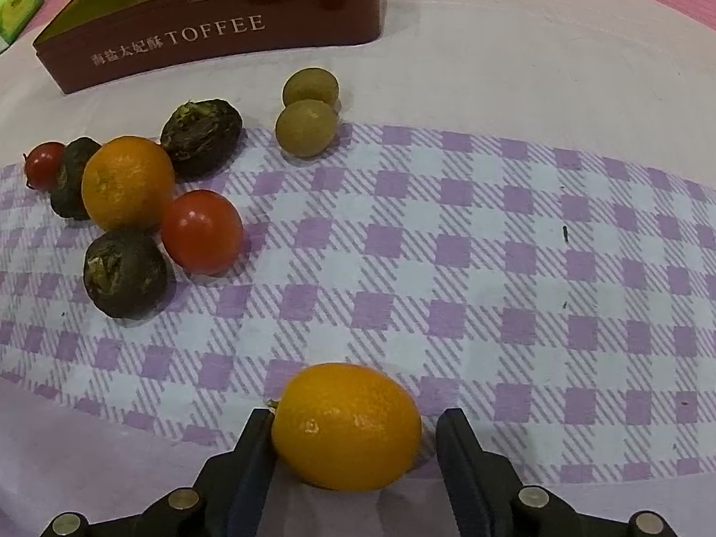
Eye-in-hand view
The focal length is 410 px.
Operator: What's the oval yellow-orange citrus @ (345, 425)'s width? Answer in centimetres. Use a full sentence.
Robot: The physical width of the oval yellow-orange citrus @ (345, 425) comes out to 3.9 cm.
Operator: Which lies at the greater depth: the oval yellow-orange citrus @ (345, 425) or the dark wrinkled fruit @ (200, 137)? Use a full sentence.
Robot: Of the oval yellow-orange citrus @ (345, 425) and the dark wrinkled fruit @ (200, 137), the one farther from the camera is the dark wrinkled fruit.
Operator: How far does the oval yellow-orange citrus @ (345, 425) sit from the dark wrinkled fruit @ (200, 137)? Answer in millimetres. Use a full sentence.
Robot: The estimated distance from the oval yellow-orange citrus @ (345, 425) to the dark wrinkled fruit @ (200, 137) is 129 mm.
